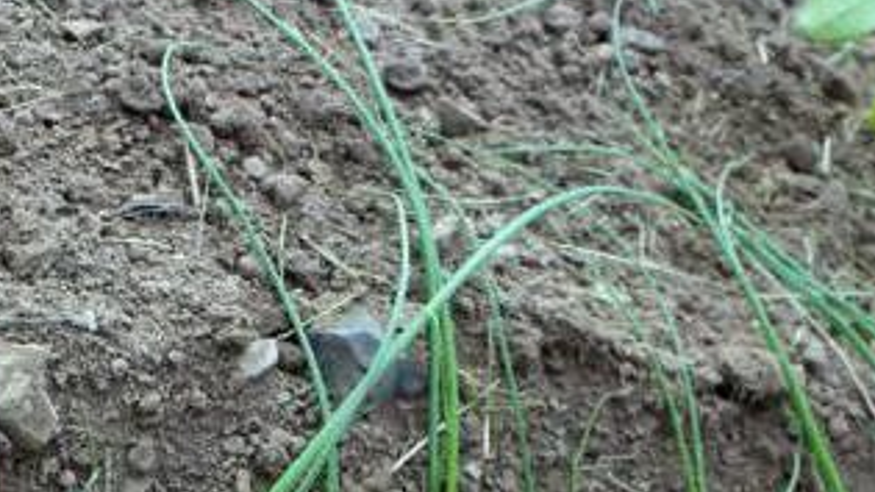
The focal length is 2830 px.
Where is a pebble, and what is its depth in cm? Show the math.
Pixel: (359, 354)
Edge pixels: (309, 334), (423, 390)
Apparent span = √((423 - 309)² + (390 - 334)²) = 127 px
Actual span ≈ 2.8 cm
Depth = focal length × actual span / apparent span = 2830 × 2.8 / 127 = 62.4 cm
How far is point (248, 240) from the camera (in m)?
0.641
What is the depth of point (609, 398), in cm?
66.3
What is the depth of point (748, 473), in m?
0.678
